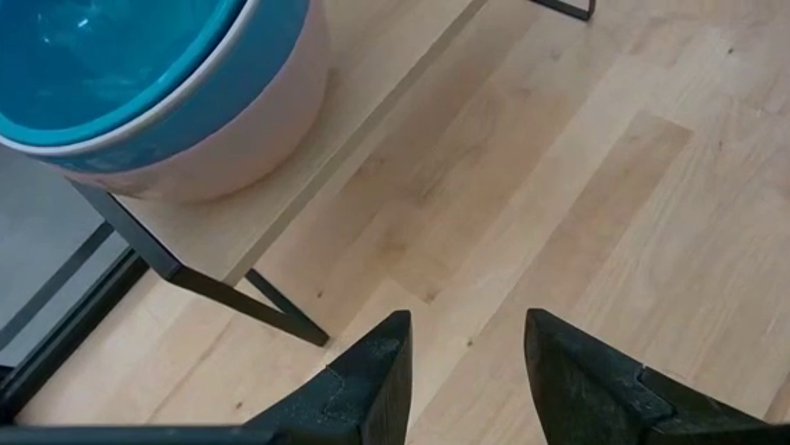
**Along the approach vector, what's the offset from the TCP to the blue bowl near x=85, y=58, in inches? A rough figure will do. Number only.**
6

